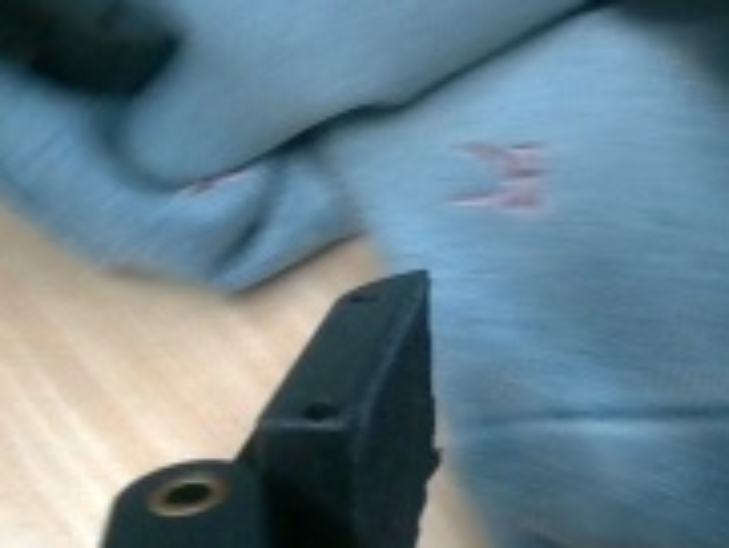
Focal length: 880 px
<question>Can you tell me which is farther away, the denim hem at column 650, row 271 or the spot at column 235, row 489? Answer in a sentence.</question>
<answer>The denim hem at column 650, row 271 is the farther one.</answer>
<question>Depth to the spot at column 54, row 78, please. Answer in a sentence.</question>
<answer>I'd estimate 15.3 centimeters.</answer>
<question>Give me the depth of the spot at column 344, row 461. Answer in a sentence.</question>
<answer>I'd say 6.9 centimeters.</answer>
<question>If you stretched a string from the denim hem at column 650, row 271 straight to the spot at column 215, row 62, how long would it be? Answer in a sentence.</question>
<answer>They're about 8.5 centimeters apart.</answer>
